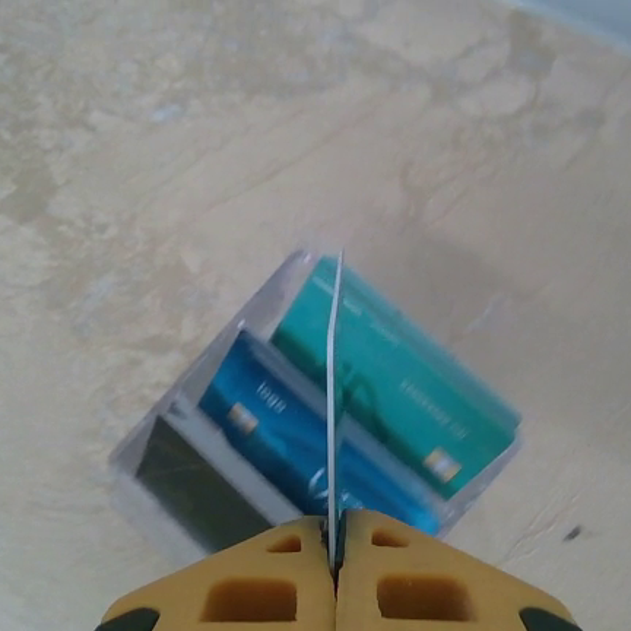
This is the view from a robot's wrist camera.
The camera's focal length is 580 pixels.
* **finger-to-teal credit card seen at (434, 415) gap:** 4.0 inches
